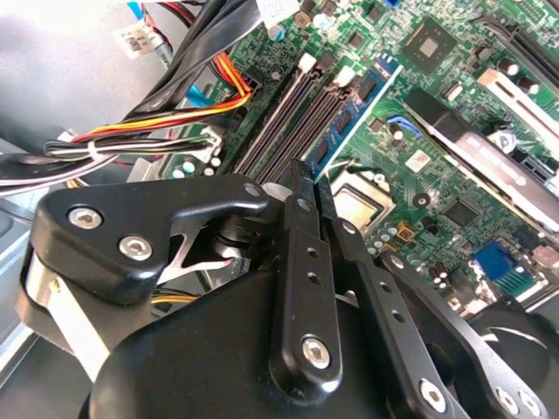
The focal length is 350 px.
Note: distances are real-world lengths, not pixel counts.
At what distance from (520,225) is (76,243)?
0.28 m

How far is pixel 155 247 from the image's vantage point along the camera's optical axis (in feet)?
0.25

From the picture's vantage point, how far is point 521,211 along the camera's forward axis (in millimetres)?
158

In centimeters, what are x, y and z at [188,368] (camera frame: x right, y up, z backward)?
(-1.5, -2.8, -5.9)

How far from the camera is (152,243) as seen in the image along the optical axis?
0.08 meters

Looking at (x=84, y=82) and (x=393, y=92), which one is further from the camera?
(x=84, y=82)

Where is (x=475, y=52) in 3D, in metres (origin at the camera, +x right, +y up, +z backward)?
(0.108, 0.084, -0.187)

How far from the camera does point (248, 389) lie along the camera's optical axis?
0.06 m

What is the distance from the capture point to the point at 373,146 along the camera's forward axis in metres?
0.22

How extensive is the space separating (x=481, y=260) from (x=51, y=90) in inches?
12.71

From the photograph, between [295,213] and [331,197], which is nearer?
[295,213]

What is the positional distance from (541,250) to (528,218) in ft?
0.30

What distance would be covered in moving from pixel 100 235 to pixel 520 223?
0.892 ft

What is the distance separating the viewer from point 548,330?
0.649ft

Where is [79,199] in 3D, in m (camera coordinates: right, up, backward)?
(-0.045, 0.002, -0.078)

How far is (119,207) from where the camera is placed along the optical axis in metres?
0.08

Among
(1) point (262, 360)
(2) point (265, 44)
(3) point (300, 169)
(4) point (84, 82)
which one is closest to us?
(1) point (262, 360)

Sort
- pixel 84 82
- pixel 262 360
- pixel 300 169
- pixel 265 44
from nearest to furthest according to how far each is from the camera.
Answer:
pixel 262 360
pixel 300 169
pixel 265 44
pixel 84 82

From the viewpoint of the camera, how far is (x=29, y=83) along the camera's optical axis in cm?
22.3

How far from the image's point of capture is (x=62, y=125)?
0.24 meters

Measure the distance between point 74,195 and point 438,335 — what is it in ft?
0.34

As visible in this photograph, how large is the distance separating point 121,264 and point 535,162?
0.784ft
